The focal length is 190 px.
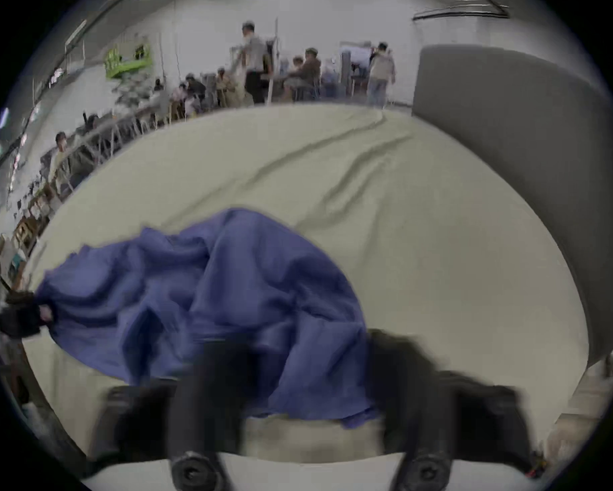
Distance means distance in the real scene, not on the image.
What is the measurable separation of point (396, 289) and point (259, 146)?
1.294ft

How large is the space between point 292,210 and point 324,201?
4.5 centimetres

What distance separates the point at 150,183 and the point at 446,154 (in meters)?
0.770

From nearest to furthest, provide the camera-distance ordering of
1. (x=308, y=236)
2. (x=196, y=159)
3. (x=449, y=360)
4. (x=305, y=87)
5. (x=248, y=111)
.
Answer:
(x=449, y=360) < (x=308, y=236) < (x=196, y=159) < (x=248, y=111) < (x=305, y=87)

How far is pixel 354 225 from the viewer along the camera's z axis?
21.6 centimetres

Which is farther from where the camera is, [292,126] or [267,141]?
[292,126]

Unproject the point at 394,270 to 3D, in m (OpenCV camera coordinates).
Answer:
(0.087, 0.025, 0.176)

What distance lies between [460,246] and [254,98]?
22.509 feet

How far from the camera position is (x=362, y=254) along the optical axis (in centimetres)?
18.9

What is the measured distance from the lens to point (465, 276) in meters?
0.166

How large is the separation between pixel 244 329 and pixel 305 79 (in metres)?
4.173

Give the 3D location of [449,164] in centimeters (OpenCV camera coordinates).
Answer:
(36.8, -21.2, 37.1)

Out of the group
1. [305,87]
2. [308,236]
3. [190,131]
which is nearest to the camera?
[308,236]

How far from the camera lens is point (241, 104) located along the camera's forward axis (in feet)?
13.669

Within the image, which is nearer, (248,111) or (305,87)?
(248,111)

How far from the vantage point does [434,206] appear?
247 millimetres

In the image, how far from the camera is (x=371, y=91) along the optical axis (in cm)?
476.6

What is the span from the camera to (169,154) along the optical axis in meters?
0.427

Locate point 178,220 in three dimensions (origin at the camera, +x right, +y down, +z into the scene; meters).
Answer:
(-0.181, -0.036, 0.229)

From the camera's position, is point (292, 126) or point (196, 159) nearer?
point (196, 159)

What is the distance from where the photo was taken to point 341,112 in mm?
681

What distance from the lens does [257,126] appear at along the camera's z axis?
516 millimetres

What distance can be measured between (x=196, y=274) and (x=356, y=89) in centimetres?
719.6
